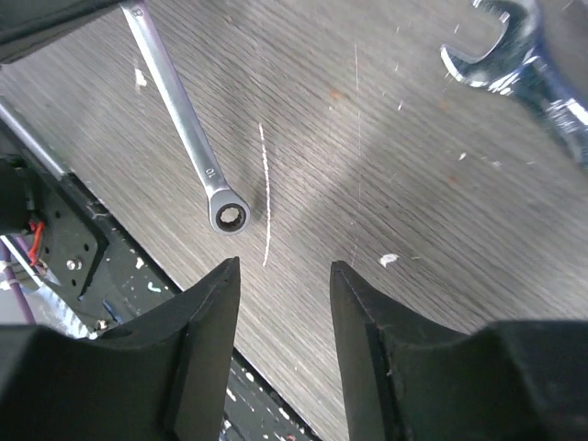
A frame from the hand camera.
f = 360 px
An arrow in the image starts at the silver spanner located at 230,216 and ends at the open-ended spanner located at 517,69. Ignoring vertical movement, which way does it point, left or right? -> right
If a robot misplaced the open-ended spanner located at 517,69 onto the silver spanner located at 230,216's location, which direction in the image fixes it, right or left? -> right
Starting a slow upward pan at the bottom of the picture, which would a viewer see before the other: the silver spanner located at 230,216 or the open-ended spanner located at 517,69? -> the silver spanner
